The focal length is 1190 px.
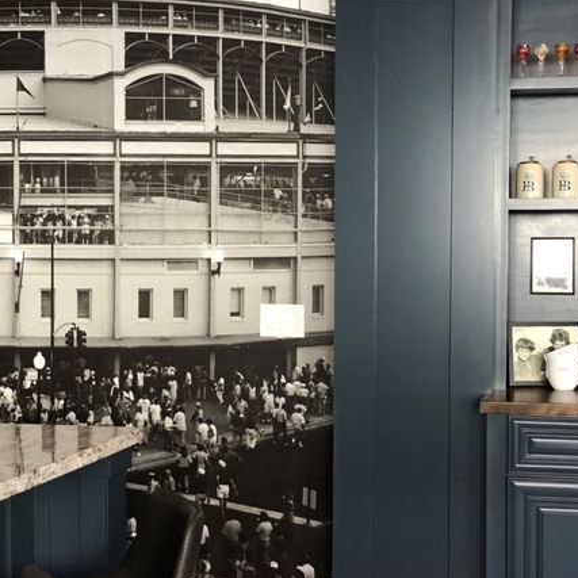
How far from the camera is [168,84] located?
15.5ft

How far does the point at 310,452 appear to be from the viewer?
4.63m

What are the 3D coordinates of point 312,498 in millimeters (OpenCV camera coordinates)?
(90, 819, 4632)

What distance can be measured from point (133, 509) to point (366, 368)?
141 cm

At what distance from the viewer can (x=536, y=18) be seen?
437 centimetres

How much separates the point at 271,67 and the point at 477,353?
1.41 metres

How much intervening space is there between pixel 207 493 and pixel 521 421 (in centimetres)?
147

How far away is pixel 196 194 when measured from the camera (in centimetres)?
469

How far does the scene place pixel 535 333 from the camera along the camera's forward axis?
4329mm

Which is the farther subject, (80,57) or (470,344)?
(80,57)

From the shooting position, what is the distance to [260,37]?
182 inches

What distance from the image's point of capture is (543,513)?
375 cm

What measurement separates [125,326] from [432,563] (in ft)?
5.13

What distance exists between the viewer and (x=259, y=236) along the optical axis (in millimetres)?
4637

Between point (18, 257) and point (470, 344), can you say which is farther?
point (18, 257)

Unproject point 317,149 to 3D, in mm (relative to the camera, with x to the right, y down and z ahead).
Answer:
(110, -536, 4575)

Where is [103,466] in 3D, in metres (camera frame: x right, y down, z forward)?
(-0.47, 0.45, 3.03)

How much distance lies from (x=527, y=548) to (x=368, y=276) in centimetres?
106

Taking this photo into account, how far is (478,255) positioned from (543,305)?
1.64 ft

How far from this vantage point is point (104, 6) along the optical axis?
477cm
